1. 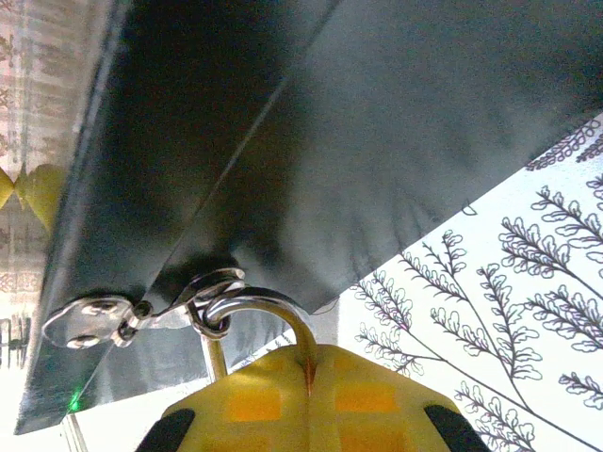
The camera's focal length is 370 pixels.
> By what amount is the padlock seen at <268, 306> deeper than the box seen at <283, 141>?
1.1in
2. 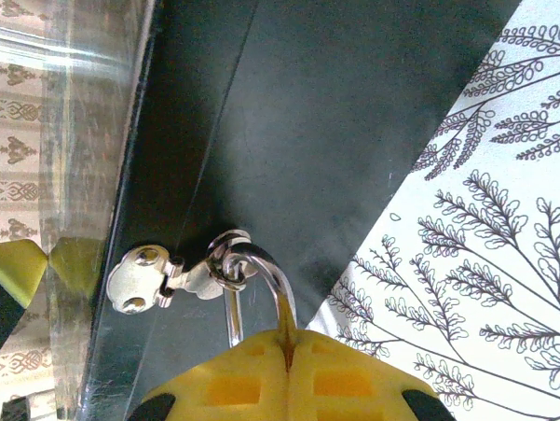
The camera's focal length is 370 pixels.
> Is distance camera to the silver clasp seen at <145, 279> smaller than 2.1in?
No
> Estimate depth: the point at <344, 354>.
3.0in
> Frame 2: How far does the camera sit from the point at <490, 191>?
3.7in
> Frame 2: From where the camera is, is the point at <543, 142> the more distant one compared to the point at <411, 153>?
No
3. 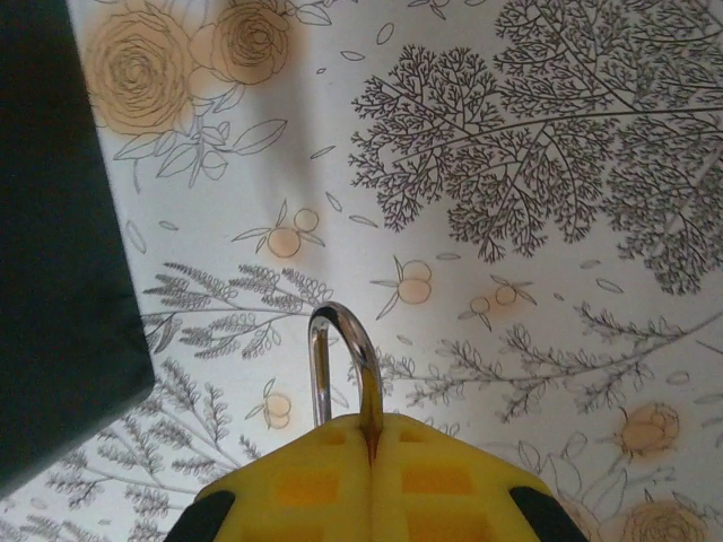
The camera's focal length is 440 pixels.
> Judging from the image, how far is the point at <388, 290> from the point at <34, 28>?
5.6in
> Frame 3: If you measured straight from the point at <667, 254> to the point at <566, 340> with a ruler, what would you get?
1.6in
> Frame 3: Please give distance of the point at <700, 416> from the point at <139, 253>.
8.0in
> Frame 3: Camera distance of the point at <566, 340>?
5.8in
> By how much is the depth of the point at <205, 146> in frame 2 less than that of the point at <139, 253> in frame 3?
3.4in
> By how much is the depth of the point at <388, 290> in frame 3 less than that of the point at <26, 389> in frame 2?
17.2in
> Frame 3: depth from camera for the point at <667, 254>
5.5in
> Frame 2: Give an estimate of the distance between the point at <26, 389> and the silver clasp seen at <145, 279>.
27.1in
